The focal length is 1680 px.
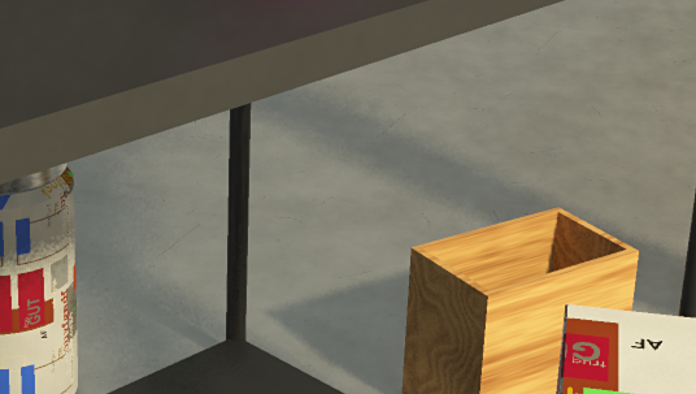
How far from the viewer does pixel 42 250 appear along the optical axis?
2.608ft

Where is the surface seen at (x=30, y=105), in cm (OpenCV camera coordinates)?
(-7.7, -2.2, 40.5)

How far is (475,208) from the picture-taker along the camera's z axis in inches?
43.10

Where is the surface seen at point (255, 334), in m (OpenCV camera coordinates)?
(-0.051, 0.076, 0.929)

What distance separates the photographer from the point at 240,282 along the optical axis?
0.88m

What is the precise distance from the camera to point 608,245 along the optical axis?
2.838 feet

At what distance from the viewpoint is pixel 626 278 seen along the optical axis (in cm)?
85.6

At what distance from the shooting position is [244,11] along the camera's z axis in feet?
1.57

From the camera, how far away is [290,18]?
1.554 ft

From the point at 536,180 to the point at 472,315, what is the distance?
0.34 meters

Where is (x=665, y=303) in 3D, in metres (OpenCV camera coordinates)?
(0.184, 0.062, 0.985)

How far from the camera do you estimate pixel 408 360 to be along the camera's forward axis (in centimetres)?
86.8

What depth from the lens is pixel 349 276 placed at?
999 millimetres
